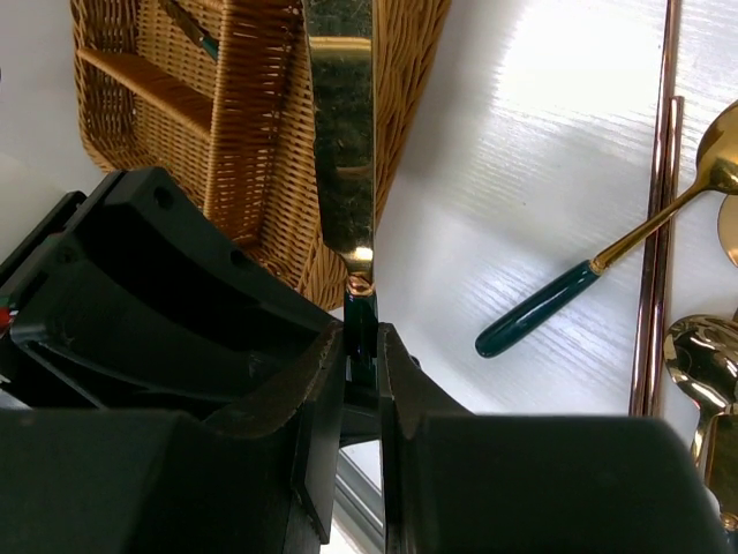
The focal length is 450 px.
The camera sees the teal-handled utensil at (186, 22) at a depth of thirty-nine centimetres.
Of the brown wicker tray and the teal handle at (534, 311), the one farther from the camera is the brown wicker tray.
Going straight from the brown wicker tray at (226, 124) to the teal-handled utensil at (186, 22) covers sixteen centimetres.
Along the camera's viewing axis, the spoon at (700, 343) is eighteen centimetres out.
